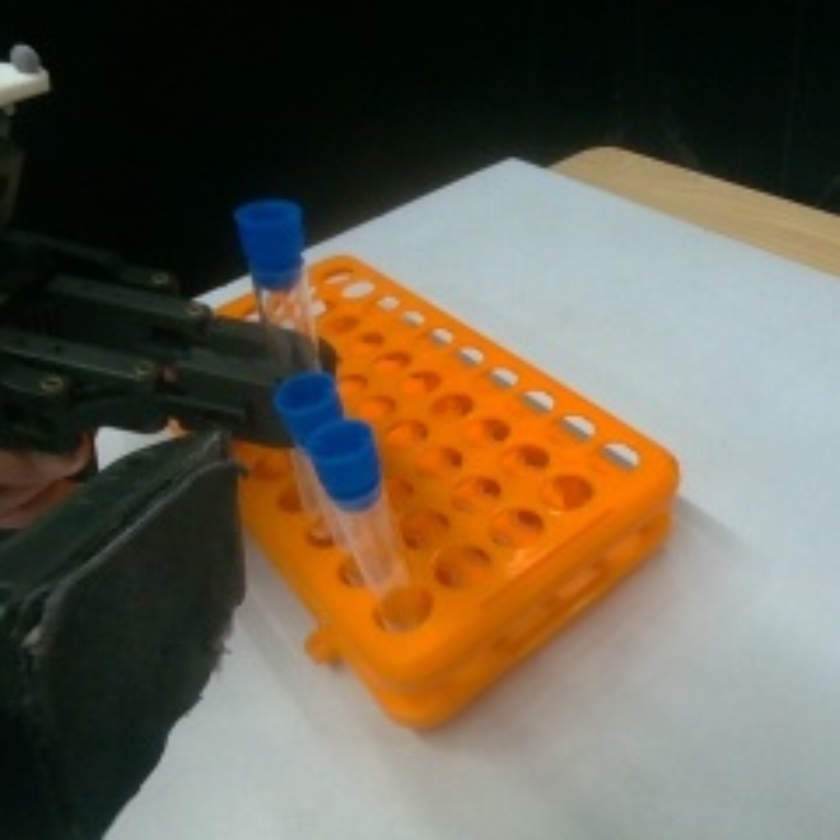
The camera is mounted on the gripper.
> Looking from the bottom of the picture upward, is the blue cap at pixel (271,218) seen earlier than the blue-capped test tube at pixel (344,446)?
No
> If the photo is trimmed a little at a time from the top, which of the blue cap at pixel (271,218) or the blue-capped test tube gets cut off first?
The blue cap
